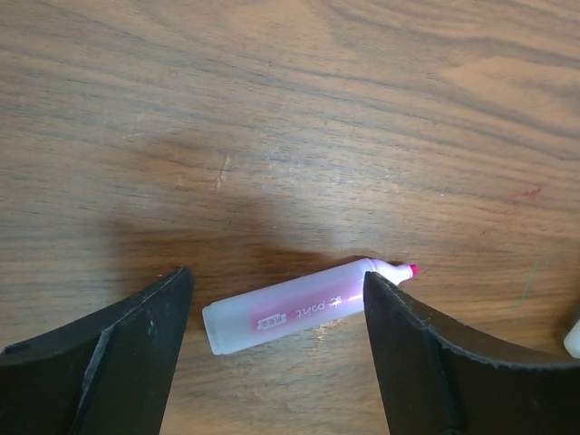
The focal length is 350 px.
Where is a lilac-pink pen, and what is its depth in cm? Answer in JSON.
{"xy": [240, 322], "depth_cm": 14.7}
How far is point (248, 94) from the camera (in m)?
0.145
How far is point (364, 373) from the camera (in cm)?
18.4
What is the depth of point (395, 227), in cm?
17.4
